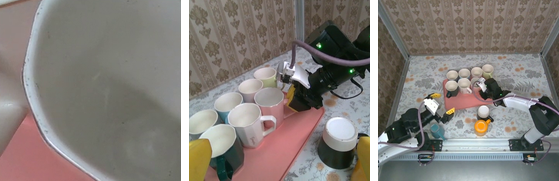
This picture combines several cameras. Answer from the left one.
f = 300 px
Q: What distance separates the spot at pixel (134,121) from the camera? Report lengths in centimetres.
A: 14.2
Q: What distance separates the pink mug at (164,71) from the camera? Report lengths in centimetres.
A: 12.8
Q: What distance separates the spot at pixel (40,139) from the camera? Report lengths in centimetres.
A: 19.1
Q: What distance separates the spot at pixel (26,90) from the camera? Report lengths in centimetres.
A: 7.8
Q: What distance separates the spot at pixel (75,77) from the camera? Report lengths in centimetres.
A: 10.6
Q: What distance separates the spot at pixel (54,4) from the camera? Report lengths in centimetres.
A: 9.1
